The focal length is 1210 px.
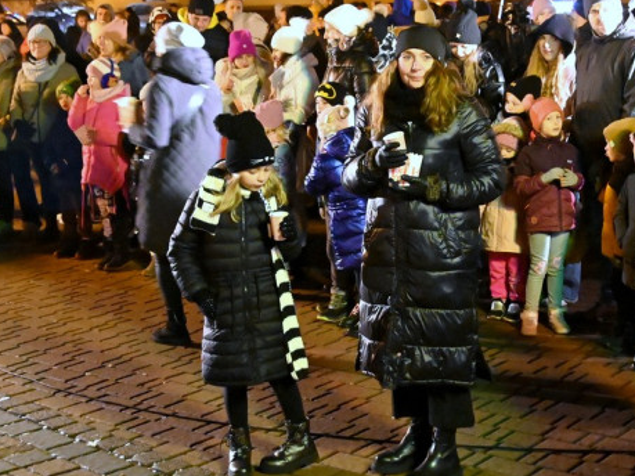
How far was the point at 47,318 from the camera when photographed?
30.9ft

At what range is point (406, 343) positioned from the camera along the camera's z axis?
5694mm

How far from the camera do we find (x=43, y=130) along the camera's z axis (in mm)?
11685

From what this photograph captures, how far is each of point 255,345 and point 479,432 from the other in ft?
5.00

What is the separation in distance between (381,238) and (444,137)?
57cm

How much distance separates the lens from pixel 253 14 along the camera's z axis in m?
14.1

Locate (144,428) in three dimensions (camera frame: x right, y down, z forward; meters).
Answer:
(-0.98, 1.09, 6.95)

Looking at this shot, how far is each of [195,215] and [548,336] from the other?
3523mm

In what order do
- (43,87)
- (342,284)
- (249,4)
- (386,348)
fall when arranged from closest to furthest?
(386,348)
(342,284)
(43,87)
(249,4)

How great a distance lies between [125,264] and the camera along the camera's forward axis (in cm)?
1112

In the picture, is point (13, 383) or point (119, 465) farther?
point (13, 383)

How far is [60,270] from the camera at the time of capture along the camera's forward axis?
439 inches

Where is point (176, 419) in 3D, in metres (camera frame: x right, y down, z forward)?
(-0.82, 1.06, 7.08)

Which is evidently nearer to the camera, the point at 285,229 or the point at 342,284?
the point at 285,229

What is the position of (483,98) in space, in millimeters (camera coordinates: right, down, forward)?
(1379, -1154, 9958)

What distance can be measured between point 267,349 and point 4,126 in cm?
705

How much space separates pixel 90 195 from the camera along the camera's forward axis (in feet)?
39.7

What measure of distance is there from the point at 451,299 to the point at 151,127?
11.4ft

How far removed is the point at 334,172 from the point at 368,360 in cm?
300

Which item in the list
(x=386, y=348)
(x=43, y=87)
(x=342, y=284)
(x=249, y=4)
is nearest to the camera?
(x=386, y=348)

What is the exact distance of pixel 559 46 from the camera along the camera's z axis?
397 inches

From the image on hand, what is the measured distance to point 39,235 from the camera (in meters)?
12.4
